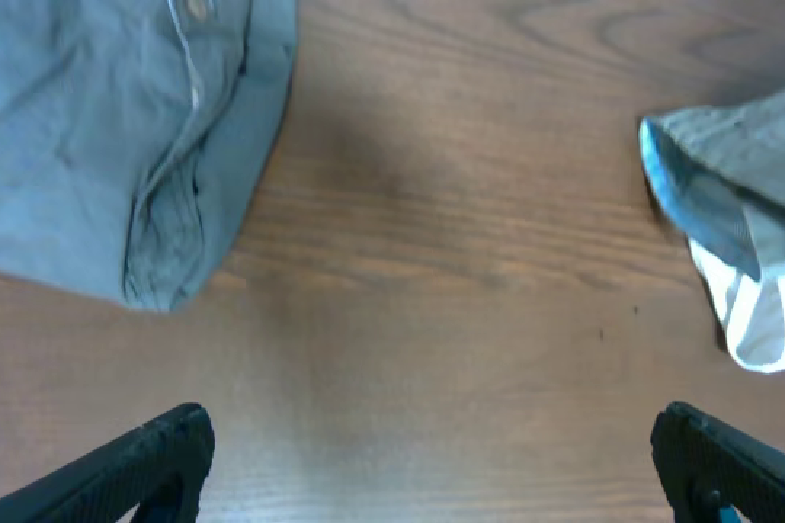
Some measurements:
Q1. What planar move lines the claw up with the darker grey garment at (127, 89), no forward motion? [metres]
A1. 0.181 to the left, then 0.043 up

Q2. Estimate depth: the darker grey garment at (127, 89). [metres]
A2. 0.274

